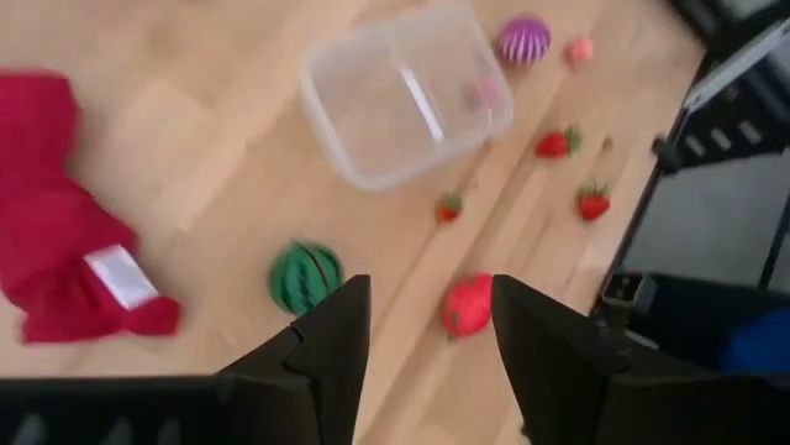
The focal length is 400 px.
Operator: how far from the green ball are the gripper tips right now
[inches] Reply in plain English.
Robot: The distance separating the green ball from the fingertips is 8.8 inches.
